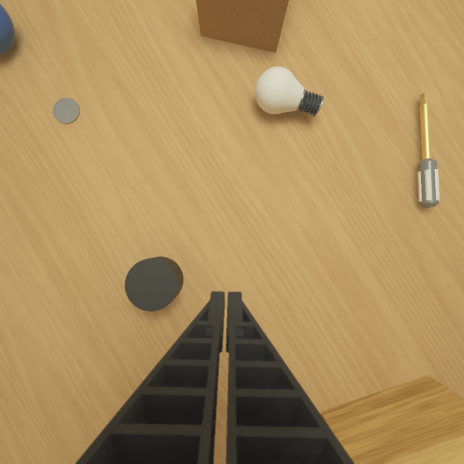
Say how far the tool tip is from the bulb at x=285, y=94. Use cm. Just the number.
16.6
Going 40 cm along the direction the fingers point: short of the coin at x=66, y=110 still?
No
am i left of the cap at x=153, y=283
No
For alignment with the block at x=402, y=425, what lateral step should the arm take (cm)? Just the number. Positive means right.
+11.9
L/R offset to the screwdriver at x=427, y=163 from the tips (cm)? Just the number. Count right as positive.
+16.0
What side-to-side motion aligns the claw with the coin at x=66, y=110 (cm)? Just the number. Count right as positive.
-14.0
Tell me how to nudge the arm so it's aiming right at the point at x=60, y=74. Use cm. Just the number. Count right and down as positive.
(-14.7, -10.3)
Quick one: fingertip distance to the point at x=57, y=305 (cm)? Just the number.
18.8
